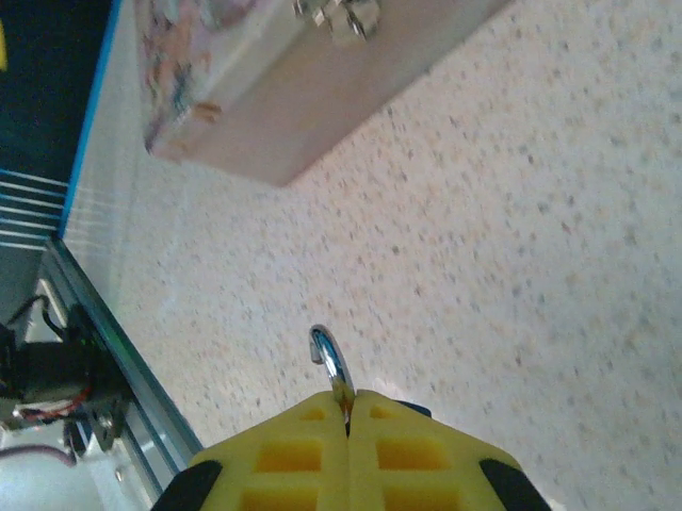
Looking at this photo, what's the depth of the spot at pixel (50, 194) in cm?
~64.5 centimeters
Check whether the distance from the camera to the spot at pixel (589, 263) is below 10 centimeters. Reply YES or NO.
NO
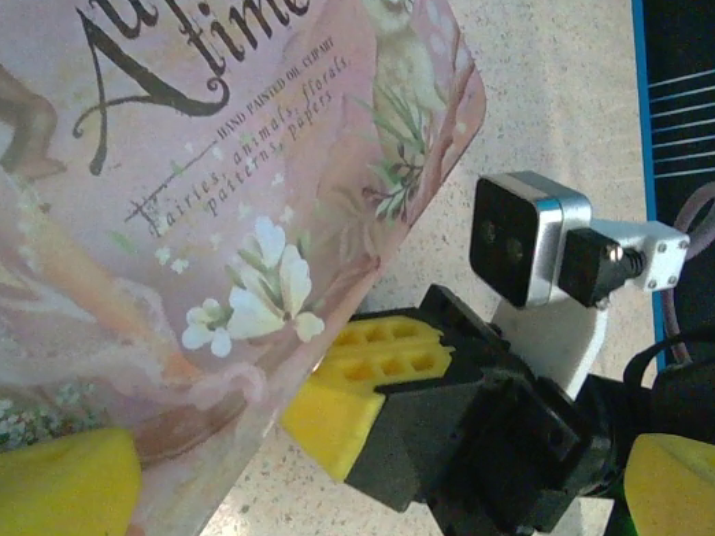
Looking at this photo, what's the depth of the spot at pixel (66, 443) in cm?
~8.4 centimeters
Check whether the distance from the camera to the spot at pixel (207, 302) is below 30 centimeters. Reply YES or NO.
YES
